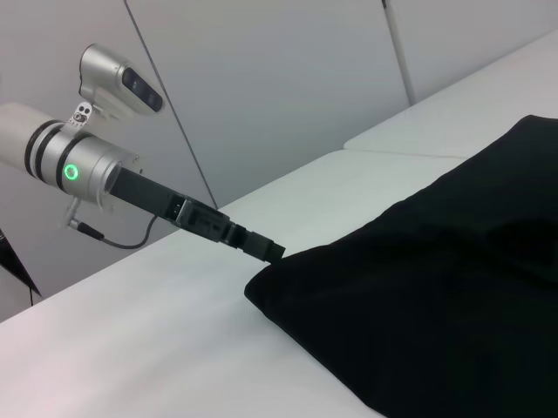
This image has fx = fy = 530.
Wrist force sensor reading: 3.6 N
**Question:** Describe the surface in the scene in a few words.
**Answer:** A smooth white tabletop

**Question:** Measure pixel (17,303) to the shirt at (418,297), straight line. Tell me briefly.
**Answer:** Best guess: 138.3 cm.

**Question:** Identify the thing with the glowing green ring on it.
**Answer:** It is the silver and white end of a robot arm.

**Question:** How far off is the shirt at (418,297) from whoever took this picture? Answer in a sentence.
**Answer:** It's about 39.0 cm away.

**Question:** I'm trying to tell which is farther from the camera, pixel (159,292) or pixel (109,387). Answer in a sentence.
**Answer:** The farther one is pixel (159,292).

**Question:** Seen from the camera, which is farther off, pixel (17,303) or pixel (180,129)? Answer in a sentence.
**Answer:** Pixel (17,303) is the farther one.

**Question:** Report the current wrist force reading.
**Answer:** 3.6 N

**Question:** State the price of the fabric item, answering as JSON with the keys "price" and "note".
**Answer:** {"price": null, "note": "The price can't be told from the photo."}

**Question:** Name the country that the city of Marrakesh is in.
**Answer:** Marrakesh is in Morocco.

